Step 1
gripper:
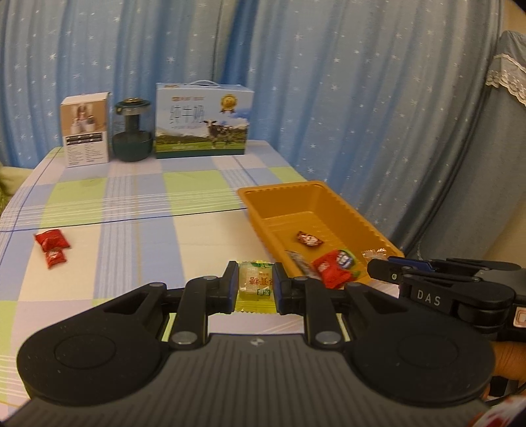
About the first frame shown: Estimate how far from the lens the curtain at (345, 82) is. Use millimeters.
824 mm
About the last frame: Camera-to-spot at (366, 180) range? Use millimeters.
1155 mm
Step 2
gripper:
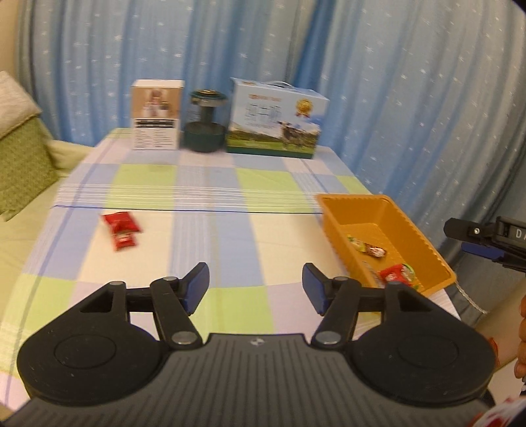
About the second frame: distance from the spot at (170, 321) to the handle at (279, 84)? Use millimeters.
713 mm
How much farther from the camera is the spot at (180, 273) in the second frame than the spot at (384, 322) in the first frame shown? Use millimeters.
287 mm
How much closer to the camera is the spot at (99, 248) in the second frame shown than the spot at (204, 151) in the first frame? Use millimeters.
354 mm
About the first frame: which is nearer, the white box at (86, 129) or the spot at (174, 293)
The spot at (174, 293)
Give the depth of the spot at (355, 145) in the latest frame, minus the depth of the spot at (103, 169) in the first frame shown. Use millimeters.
364 mm
